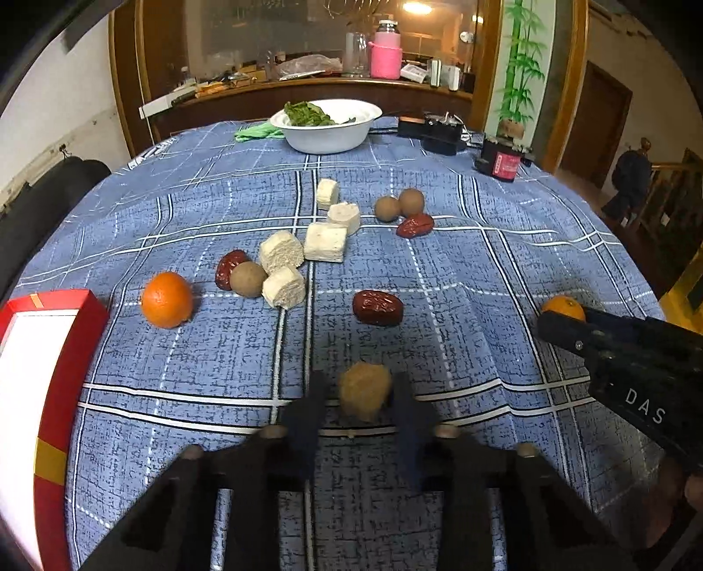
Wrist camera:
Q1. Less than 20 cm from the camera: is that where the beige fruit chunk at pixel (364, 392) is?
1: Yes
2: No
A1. 1

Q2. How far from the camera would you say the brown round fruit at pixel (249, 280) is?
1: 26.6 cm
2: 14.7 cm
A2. 2

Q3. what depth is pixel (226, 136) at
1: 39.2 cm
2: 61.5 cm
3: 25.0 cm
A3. 1

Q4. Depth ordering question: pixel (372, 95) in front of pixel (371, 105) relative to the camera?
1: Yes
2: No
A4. 2

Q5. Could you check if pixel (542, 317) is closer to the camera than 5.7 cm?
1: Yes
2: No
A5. 2

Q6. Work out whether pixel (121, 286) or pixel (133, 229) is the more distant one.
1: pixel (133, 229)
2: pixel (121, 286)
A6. 1

